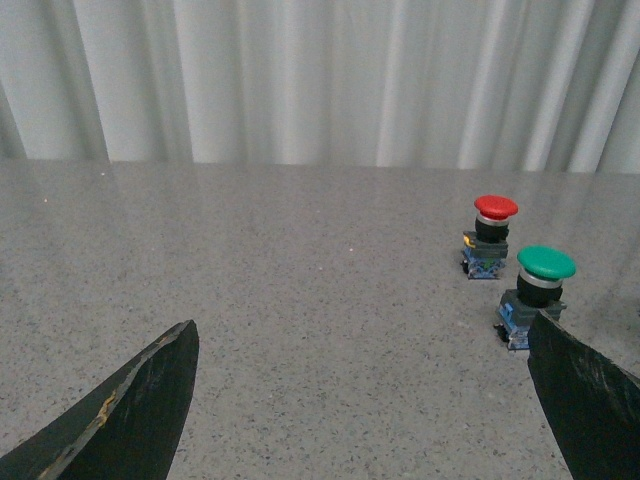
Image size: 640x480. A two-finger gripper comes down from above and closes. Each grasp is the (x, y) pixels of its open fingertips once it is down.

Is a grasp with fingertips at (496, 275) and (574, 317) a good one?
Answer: Yes

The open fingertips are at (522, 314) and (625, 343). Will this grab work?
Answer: No

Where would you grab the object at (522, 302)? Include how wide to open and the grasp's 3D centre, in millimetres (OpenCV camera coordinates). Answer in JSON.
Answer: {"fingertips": [[494, 279], [581, 306]], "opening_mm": 60, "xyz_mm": [162, 35, 297]}

